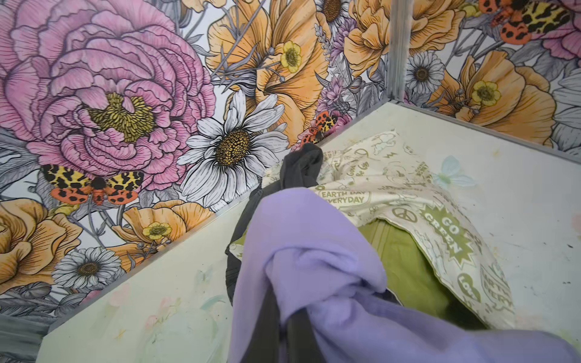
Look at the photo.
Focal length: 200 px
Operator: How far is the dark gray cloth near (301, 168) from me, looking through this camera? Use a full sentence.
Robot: The distance between the camera and the dark gray cloth near (301, 168) comes out to 0.424 meters.
